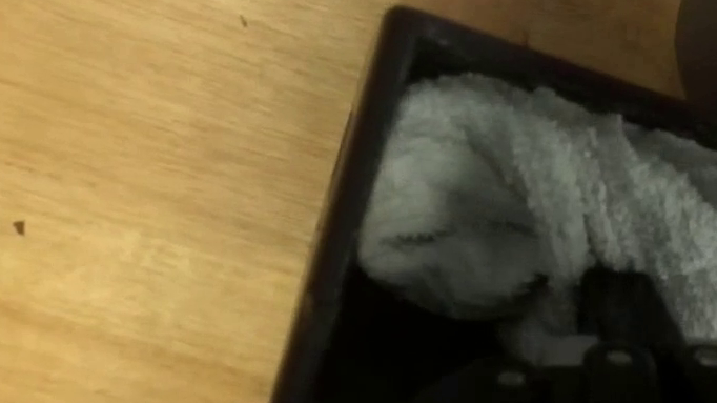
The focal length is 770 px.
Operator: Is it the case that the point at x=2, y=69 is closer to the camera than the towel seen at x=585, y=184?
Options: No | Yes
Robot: No
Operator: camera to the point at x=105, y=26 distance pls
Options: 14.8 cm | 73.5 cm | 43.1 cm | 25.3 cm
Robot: 25.3 cm
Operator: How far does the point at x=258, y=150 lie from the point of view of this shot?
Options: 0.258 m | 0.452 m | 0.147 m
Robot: 0.258 m
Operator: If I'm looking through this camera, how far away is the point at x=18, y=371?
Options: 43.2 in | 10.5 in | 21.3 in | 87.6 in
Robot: 10.5 in
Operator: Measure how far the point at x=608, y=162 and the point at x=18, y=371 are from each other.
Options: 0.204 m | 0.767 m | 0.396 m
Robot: 0.204 m
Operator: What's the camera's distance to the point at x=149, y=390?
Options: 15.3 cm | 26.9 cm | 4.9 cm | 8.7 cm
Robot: 26.9 cm
